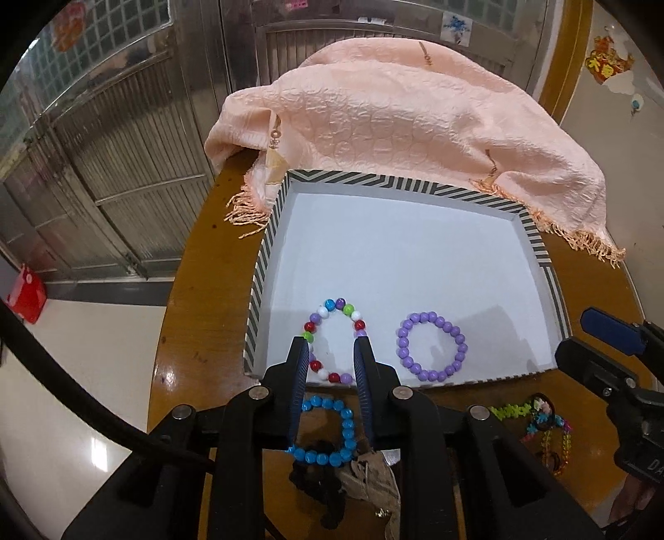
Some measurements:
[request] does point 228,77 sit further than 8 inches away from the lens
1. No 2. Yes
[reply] 2.
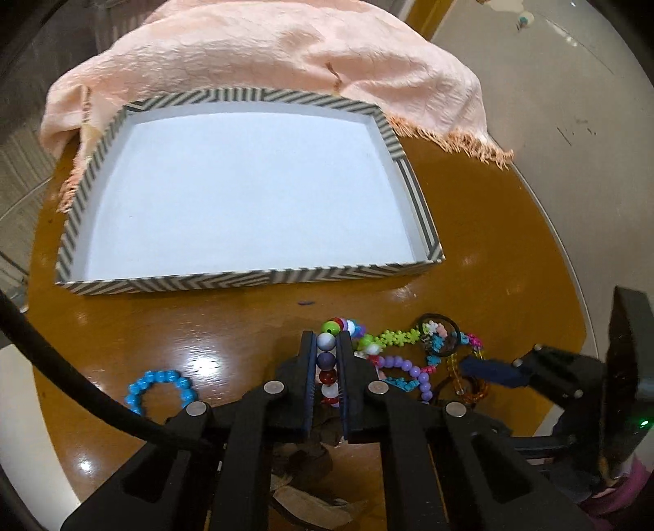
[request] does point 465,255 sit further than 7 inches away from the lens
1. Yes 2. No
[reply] 1.
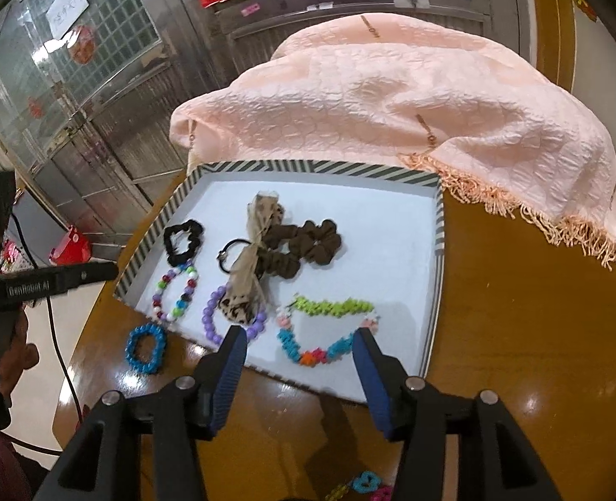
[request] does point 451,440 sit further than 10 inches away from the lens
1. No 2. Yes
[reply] 1.
